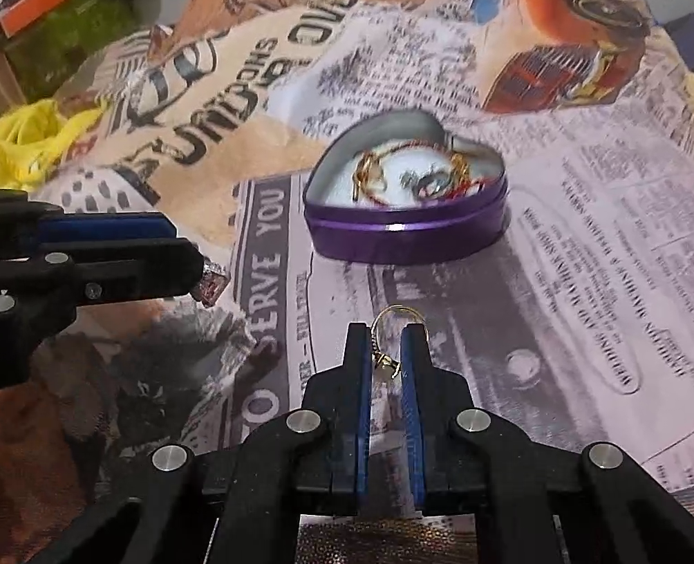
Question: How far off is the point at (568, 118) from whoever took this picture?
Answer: 25.4 cm, roughly.

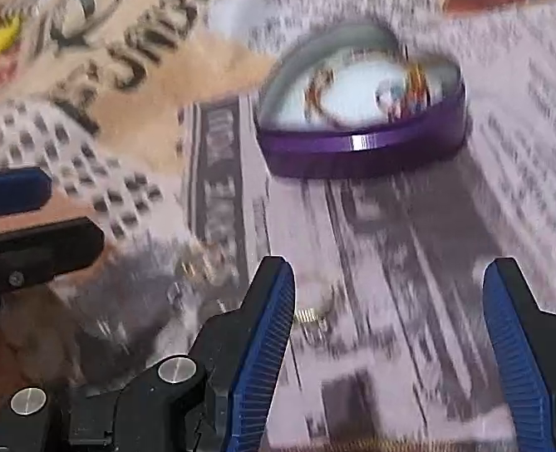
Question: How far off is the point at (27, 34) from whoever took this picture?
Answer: 39.2 cm, roughly.

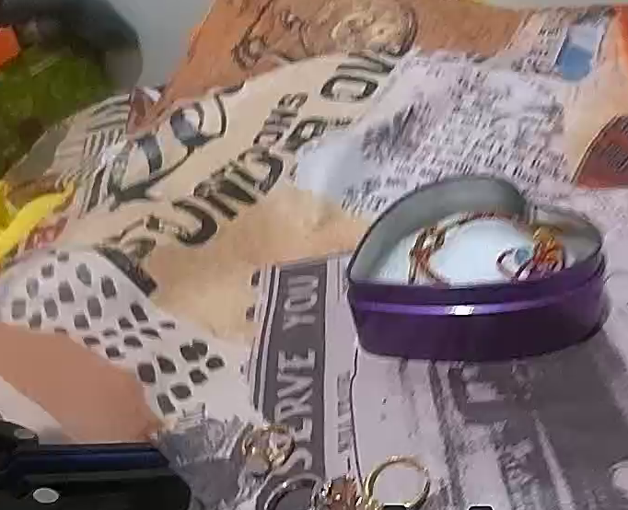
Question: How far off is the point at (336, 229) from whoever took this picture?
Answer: 31.2 cm, roughly.

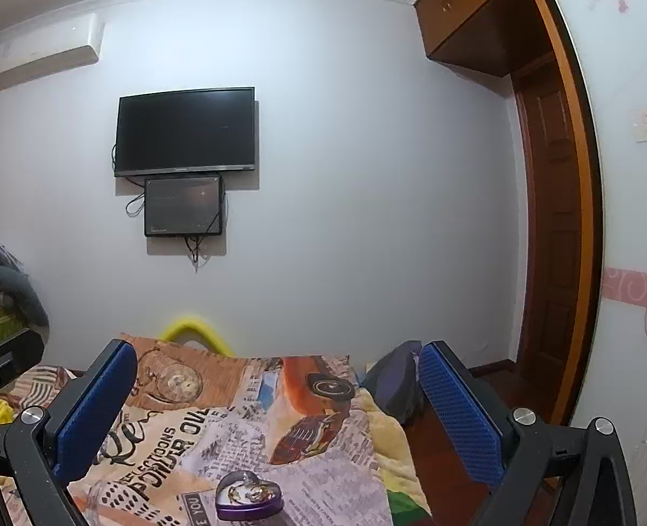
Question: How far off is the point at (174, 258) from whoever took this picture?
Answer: 156.3 cm, roughly.

